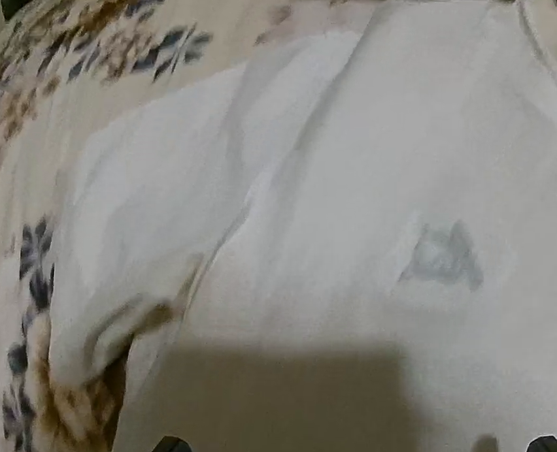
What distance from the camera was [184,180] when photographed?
0.211 metres

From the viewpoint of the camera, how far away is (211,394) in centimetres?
15.3

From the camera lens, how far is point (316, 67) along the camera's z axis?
21.7cm

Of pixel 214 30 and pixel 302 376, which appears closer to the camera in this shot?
pixel 302 376

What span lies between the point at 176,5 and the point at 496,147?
0.311 m

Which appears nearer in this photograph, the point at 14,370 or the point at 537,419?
the point at 537,419

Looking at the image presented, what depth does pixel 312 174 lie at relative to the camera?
0.598 feet

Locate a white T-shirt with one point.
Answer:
[486,204]

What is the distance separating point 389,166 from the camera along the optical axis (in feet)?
0.558

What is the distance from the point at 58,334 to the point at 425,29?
25.6 centimetres

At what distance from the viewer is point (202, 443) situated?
0.146m

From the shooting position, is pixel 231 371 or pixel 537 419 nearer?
pixel 537 419

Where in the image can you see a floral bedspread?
[48, 95]

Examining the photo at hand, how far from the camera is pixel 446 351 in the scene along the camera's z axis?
0.128 m

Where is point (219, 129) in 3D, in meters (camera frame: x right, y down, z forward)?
(-0.034, -0.055, 0.220)

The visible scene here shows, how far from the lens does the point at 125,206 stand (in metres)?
0.209

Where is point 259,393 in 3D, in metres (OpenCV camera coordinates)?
(-0.009, 0.064, 0.146)

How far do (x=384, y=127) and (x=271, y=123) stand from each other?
5.9cm

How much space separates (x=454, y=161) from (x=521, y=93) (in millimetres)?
58
